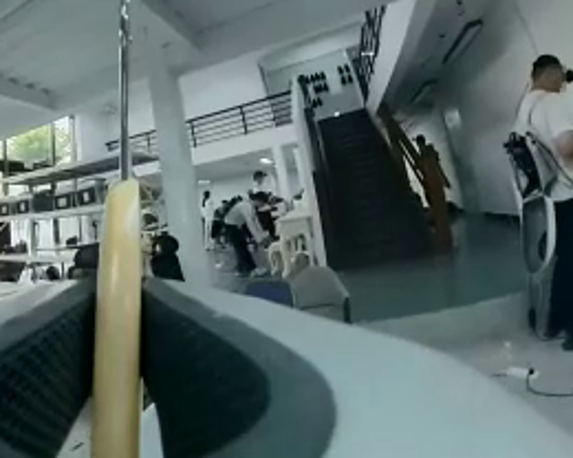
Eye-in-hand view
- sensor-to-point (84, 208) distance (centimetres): 248
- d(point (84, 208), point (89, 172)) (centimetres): 36
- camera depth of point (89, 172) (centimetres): 260
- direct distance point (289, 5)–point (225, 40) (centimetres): 62
